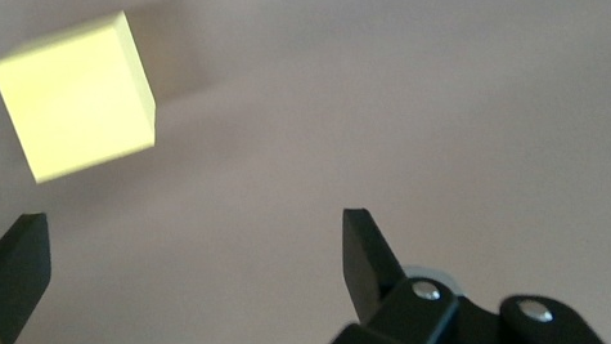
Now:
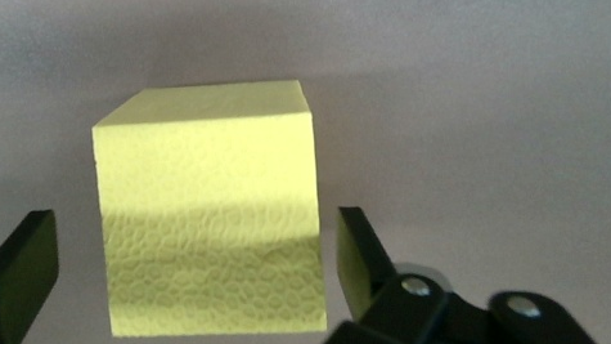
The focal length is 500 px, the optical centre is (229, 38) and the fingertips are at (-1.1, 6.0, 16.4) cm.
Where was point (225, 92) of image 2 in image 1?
[74, 29]
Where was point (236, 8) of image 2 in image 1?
out of view
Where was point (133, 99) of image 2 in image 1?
[15, 46]
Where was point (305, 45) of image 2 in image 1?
out of view
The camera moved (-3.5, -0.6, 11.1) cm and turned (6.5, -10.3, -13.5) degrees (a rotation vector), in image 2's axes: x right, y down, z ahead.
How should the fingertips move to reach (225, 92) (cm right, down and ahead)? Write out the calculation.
Match in image 1: (74, 29)
Lens distortion: small
With the camera's turn undone = (74, 29) rotated by (-6.5, 10.3, 13.5) degrees = (167, 60)
Disparity in x = 167 - 225 = -58 px
Pixels from centre = 167 - 229 = -62 px
Depth = (focal length × move right - pixels from centre × move ahead) / disparity = (500 × (-3.5) - (-62) × 11.1) / (-58) = (-1750 - (-688.2)) / (-58) = -1061.8 / (-58) = 18.3 cm
Right of the camera = (x - centre x) × depth / focal length = (225 - 229) × 18.3 / 500 = -0.1 cm
Down from the camera = (y - centre y) × depth / focal length = (92 - 38) × 18.3 / 500 = 2.0 cm
Offset = (right, down, depth) - fingertips = (-0.1, 2.0, 18.3) - (-1.1, 6.0, 16.4) = (1.0, -4.0, 1.9) cm
Between the fingers? no
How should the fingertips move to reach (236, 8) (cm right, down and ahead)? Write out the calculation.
Match in image 1: out of view, so can't triangulate
Estimated depth ≈ 19.4 cm
Right of the camera = (x - centre x) × depth / focal length = (236 - 229) × 19.4 / 500 = 0.3 cm
Down from the camera = (y - centre y) × depth / focal length = (8 - 38) × 19.4 / 500 = -1.2 cm
Offset = (right, down, depth) - fingertips = (0.3, -1.2, 19.4) - (-1.1, 6.0, 16.4) = (1.4, -7.2, 3.0) cm
Between the fingers? no
